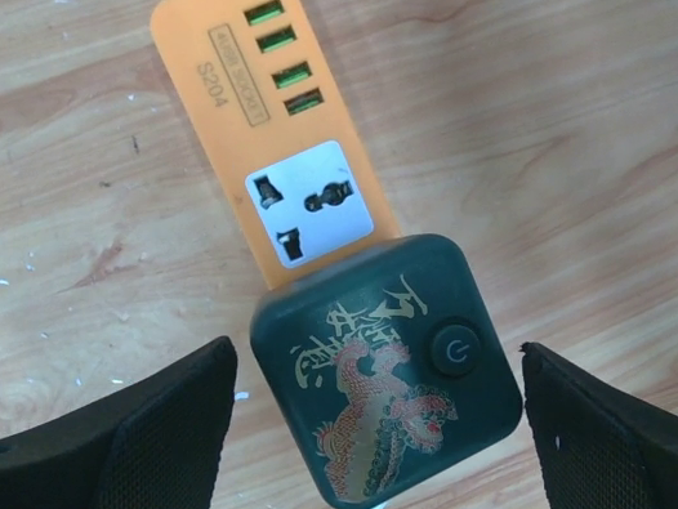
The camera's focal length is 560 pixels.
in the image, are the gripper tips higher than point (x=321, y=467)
Yes.
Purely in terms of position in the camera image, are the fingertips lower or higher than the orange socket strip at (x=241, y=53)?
The fingertips are lower in the camera image.
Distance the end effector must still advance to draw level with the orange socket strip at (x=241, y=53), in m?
0.090 meters forward.
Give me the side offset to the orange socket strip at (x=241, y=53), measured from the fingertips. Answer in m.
Probably 0.045 meters left.
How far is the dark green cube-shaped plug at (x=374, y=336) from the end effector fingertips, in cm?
1.8 centimeters in a straight line.
